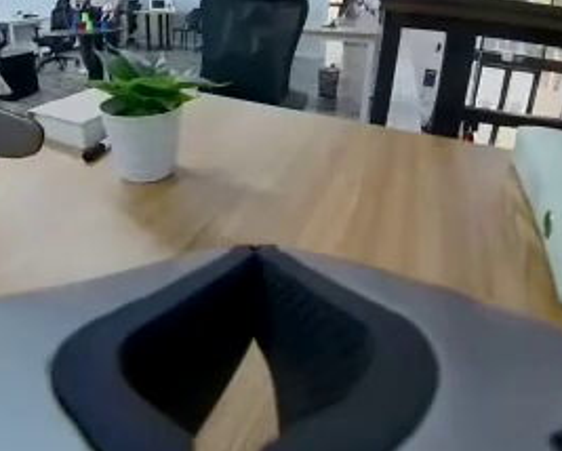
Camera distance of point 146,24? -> 4697 mm.
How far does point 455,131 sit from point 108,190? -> 665 mm.
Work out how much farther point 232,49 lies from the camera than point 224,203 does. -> 850 mm.
